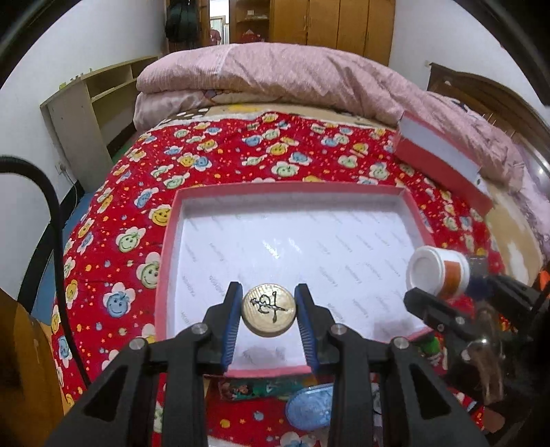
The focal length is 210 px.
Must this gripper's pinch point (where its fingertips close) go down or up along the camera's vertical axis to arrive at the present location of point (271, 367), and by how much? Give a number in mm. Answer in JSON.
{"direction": "down", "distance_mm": 76}

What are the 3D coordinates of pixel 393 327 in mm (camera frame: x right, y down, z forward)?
(128, 93, 169)

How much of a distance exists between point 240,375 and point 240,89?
2.240 ft

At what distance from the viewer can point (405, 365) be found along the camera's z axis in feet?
0.170

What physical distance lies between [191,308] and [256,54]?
0.764 meters

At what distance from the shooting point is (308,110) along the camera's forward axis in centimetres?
54.5

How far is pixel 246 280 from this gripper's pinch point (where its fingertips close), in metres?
0.064

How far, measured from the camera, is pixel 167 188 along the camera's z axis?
0.871 ft

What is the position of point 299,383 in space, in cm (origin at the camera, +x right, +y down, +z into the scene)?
(2.7, 12.1, 13.8)

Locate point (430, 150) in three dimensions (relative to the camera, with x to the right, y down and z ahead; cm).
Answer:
(41.7, -21.3, 37.8)

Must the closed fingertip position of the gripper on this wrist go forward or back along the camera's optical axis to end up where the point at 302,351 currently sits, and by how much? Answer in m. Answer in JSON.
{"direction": "forward", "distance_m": 0.030}

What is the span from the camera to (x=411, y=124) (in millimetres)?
387

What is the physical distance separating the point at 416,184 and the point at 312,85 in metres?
0.455

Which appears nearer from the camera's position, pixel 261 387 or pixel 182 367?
pixel 182 367

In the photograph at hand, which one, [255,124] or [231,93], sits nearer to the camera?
[255,124]

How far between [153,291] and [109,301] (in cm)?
5.7

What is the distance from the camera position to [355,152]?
364mm

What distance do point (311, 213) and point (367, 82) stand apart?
628mm

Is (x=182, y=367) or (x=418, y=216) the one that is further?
(x=418, y=216)

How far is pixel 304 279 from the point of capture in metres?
0.195

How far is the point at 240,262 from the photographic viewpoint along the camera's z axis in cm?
20.1

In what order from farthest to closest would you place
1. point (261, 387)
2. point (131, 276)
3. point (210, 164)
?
point (210, 164) > point (131, 276) > point (261, 387)

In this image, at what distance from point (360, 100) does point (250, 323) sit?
0.733 meters

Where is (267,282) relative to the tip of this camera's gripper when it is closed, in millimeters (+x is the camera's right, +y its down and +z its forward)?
(2, 9, 61)

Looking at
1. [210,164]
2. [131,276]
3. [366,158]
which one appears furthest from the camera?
[366,158]

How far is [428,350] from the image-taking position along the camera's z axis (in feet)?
0.472

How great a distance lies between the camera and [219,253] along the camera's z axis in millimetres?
205
